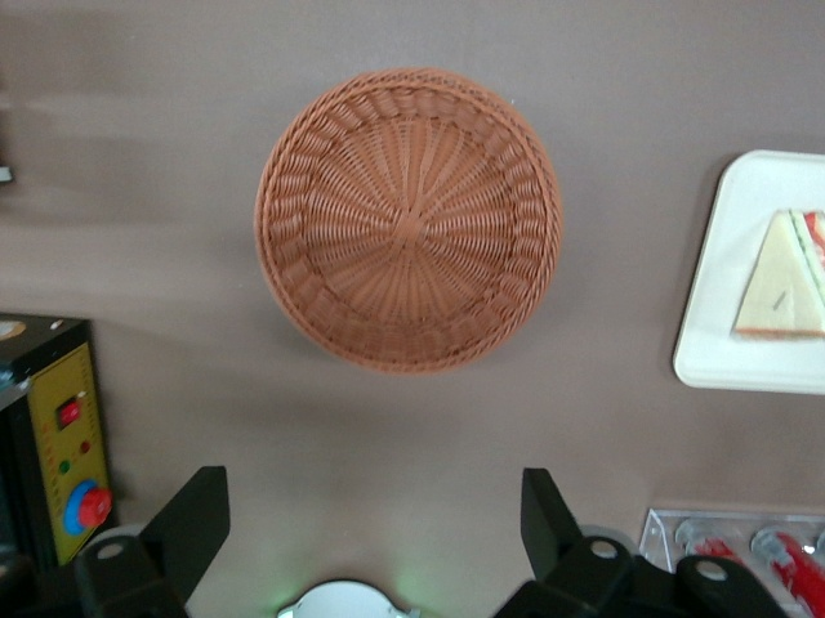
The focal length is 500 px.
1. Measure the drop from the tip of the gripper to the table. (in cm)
39.7 cm
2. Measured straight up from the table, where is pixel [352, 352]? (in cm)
5.4 cm
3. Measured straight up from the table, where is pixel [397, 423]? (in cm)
0.0 cm
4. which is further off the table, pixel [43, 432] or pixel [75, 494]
Pixel [43, 432]
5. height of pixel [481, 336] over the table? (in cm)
4.7 cm
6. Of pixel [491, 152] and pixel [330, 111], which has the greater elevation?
Pixel [330, 111]
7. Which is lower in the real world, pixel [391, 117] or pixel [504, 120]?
Pixel [391, 117]
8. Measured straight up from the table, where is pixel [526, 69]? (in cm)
0.0 cm
